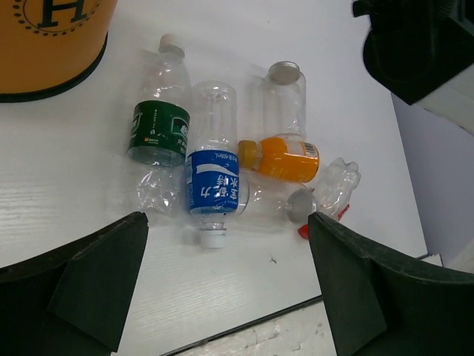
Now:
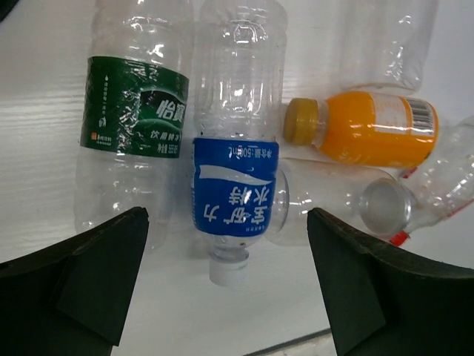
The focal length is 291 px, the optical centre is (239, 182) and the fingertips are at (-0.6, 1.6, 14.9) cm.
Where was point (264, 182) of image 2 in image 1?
[234, 174]
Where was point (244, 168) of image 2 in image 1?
[224, 164]
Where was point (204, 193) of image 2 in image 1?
[200, 182]
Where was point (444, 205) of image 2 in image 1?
[332, 208]
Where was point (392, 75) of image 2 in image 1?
[292, 128]
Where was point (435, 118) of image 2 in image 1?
[317, 152]
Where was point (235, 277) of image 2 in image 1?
[219, 240]
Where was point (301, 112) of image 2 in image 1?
[247, 146]
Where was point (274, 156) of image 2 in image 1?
[238, 163]
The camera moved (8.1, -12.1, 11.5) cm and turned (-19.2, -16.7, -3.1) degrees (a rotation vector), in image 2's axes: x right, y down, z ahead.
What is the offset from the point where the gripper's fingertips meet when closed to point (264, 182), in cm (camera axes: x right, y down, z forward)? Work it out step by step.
Same point in image 1: (234, 174)
Lens distortion: small
Without the rotation = (234, 174) rotated by (19.2, 16.7, 3.1) degrees = (328, 71)
Parallax in y = 71 - 182 = -111 px
Pixels from centre = 71 - 182 = -111 px
Depth = (focal length × move down - pixels from centre × move ahead) / parallax = (291 × (-12.1) - (-111) × 11.5) / (-111) = (-3521.1 - (-1276.5)) / (-111) = -2244.6 / (-111) = 20.2 cm
Right of the camera = (x - centre x) × depth / focal length = (264 - 239) × 20.2 / 291 = 1.7 cm
Down from the camera = (y - centre y) × depth / focal length = (182 - 182) × 20.2 / 291 = 0.0 cm
From the fingertips = (right, down, depth) - fingertips = (1.7, 0.0, 20.2) - (-0.6, 1.6, 14.9) = (2.3, -1.6, 5.3) cm
Between the fingers? no
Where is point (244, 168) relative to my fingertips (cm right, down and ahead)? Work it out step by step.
Same point in image 1: (224, 164)
Lens distortion: small
Without the rotation = (224, 164) rotated by (19.2, 16.7, 3.1) degrees = (317, 59)
Parallax in y = 59 - 168 = -109 px
Pixels from centre = 59 - 182 = -123 px
Depth = (focal length × move down - pixels from centre × move ahead) / parallax = (291 × (-12.1) - (-123) × 11.5) / (-109) = (-3521.1 - (-1414.5)) / (-109) = -2106.6 / (-109) = 19.3 cm
Right of the camera = (x - centre x) × depth / focal length = (244 - 239) × 19.3 / 291 = 0.3 cm
Down from the camera = (y - centre y) × depth / focal length = (168 - 182) × 19.3 / 291 = -0.9 cm
From the fingertips = (right, down, depth) - fingertips = (0.3, -0.9, 19.3) - (-0.6, 1.6, 14.9) = (0.9, -2.5, 4.4) cm
Between the fingers? no
